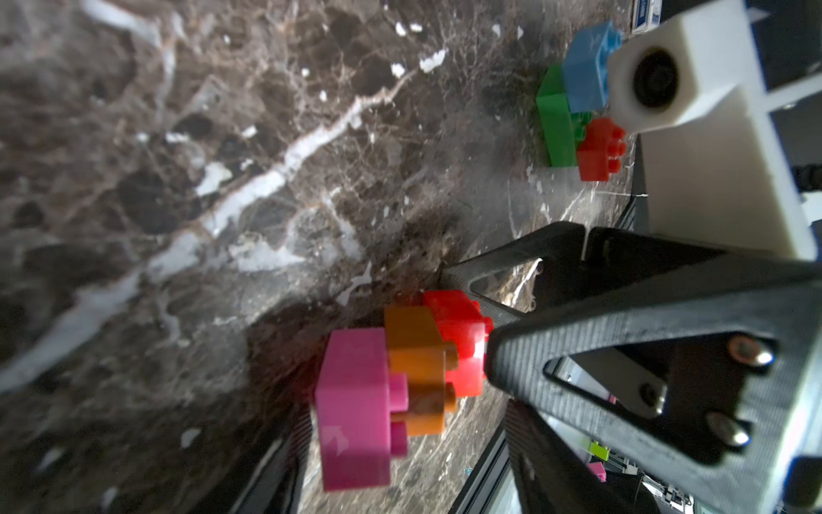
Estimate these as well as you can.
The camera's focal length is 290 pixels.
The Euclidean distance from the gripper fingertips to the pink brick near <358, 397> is 0.026m.
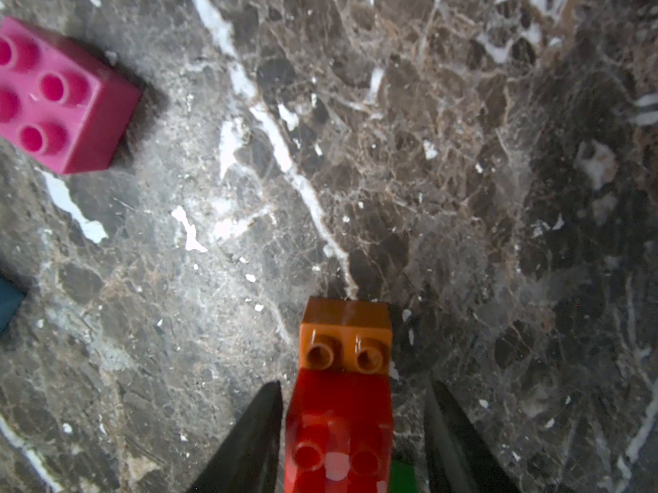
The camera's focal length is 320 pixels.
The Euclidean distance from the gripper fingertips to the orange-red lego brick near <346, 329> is 0.019m.
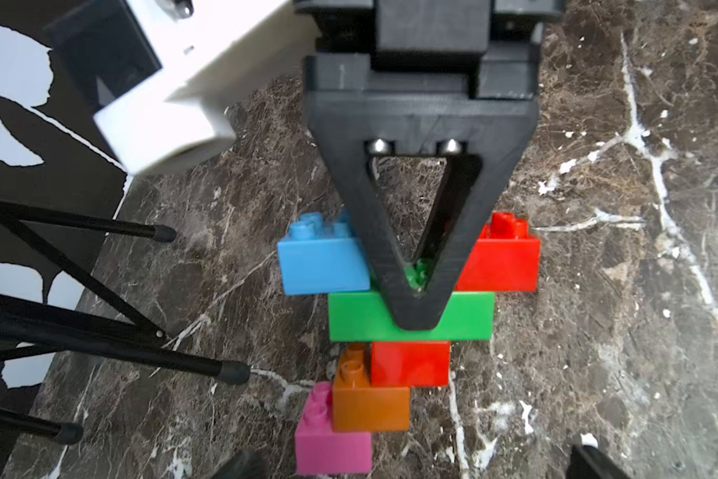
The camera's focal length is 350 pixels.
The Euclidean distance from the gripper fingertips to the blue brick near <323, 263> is 0.067m.
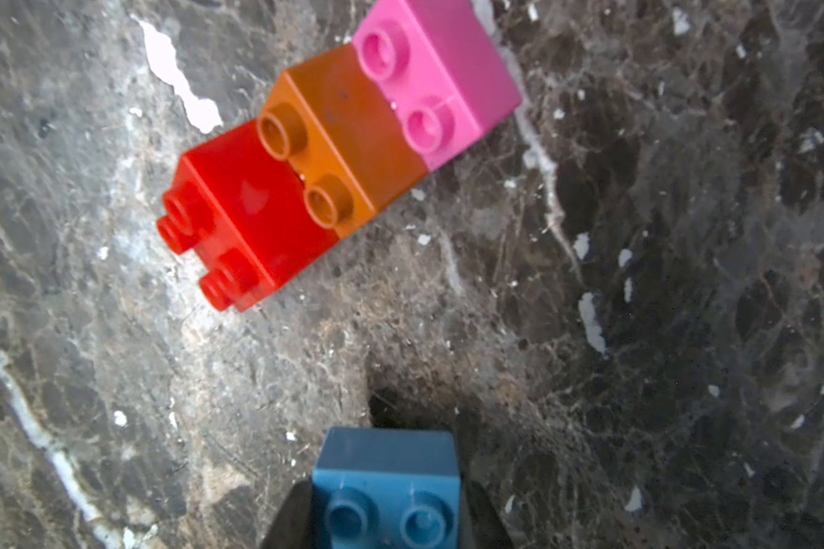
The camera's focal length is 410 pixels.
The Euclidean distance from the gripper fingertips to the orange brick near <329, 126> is 0.078m.
